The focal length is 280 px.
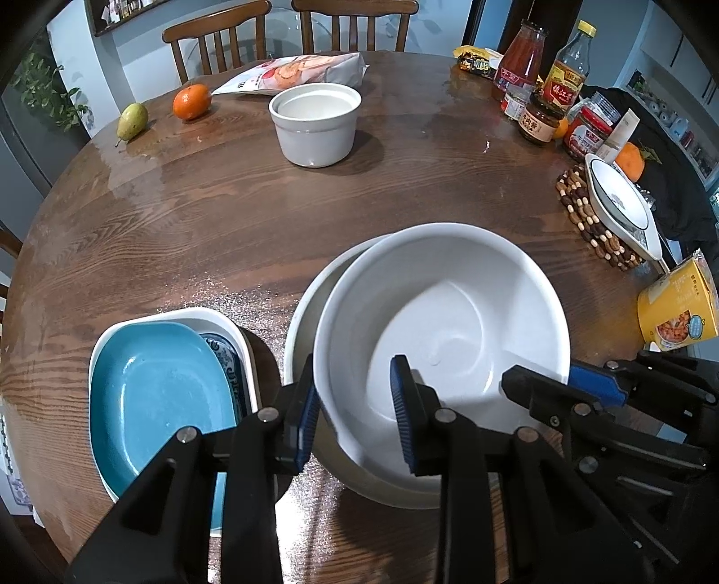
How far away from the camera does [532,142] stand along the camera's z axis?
31.5 cm

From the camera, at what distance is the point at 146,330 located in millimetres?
144

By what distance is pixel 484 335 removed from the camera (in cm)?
14.1

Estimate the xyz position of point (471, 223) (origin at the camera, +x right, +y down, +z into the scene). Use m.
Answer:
(0.101, -0.065, 0.233)

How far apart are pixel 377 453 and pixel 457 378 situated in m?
0.06

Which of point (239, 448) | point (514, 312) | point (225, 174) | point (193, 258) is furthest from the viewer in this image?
point (225, 174)

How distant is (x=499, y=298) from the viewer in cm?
13.2

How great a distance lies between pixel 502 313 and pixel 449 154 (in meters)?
0.22

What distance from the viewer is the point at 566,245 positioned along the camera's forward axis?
236 millimetres

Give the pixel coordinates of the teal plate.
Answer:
(157,390)

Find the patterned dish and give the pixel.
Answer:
(224,363)

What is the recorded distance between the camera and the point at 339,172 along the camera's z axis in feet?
0.81

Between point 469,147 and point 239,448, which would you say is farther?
point 469,147

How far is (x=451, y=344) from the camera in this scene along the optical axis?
141mm

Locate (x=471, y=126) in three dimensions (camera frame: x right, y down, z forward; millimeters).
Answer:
(153, -232, 310)

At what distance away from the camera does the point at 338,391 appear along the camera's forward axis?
106 mm

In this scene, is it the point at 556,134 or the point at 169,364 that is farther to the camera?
the point at 556,134

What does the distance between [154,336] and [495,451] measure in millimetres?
198

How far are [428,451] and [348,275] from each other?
7.1 centimetres
